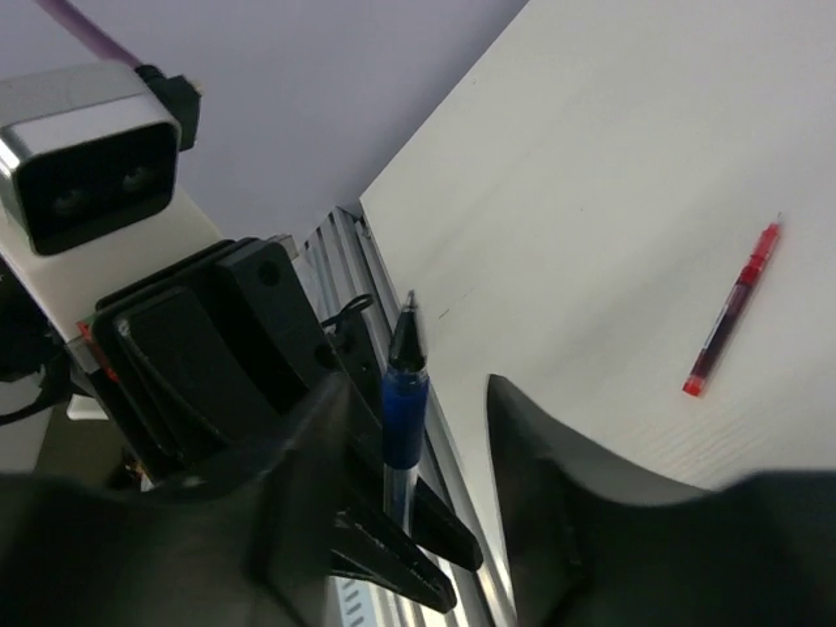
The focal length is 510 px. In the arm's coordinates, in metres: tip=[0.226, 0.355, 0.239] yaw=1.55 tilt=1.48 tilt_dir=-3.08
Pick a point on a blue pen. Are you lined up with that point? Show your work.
Blue pen: pixel (405, 379)
Where the gripper would land if it went straight down: (692, 510)
Offset right in the image ≈ 0.023 m (measured in the arm's xy plane; from this camera angle, the point appears left of the landing spot)
Offset up in the image ≈ -0.017 m (measured in the arm's xy plane; from this camera angle, the point appears above the landing spot)
Image right, in the arm's axes = (cos(yaw), sin(yaw)) = (cos(1.55), sin(1.55)) = (0.021, 1.000)
Image up, in the arm's axes = (-sin(yaw), cos(yaw)) = (-1.000, 0.021)
Move = offset right × image right + offset up × image up = 0.023 × (0.021, 1.000) + (-0.017) × (-1.000, 0.021) = (0.017, 0.023) m
Target = tip + move = (0.226, 0.355) + (0.017, 0.023) = (0.243, 0.378) m
Distance to move = √(0.017² + 0.023²) = 0.029 m
Lined up (within 0.02 m)? 0.029 ≥ 0.02, so no
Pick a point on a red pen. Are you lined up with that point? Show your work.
Red pen: pixel (750, 274)
Where the gripper would land if it went straight down: (692, 510)
Offset right in the image ≈ 0.072 m
Offset up in the image ≈ 0.123 m
Image right, in the arm's axes = (cos(yaw), sin(yaw)) = (cos(1.55), sin(1.55)) = (0.021, 1.000)
Image up, in the arm's axes = (-sin(yaw), cos(yaw)) = (-1.000, 0.021)
Move = offset right × image right + offset up × image up = 0.072 × (0.021, 1.000) + 0.123 × (-1.000, 0.021) = (-0.121, 0.075) m
Target = tip + move = (0.226, 0.355) + (-0.121, 0.075) = (0.105, 0.430) m
Distance to move = √((-0.121)² + 0.075²) = 0.142 m
Lined up (within 0.02 m)? 0.142 ≥ 0.02, so no
